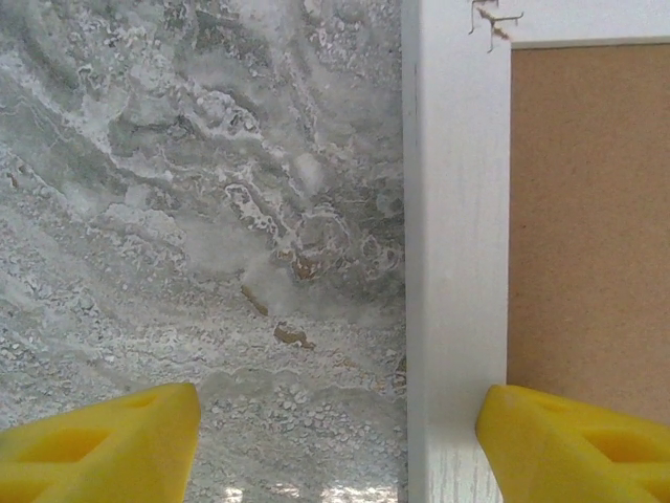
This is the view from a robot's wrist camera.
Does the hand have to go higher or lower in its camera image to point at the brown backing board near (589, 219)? Judging by the wrist camera, the tool tip reaches alignment with the brown backing board by moving up.
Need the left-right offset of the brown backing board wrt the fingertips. To be in line with the brown backing board, the fingertips should slide 2.3 inches to the right.
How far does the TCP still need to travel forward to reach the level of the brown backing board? The remaining forward travel before the fingers are even with the brown backing board is 0.9 inches.
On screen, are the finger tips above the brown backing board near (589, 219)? No.
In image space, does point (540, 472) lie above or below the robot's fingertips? In the picture, point (540, 472) is below the robot's fingertips.
